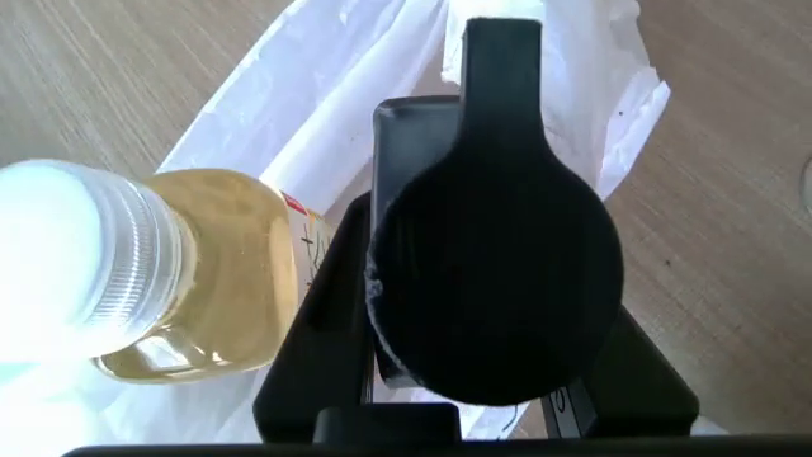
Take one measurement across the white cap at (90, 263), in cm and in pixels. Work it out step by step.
Real size ≈ 4.1 cm
Edges: (90, 169), (90, 356)
Size in the image = 356 - 169 = 187 px
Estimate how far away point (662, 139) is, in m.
0.222
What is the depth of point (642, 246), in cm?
21.1
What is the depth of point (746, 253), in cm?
20.2
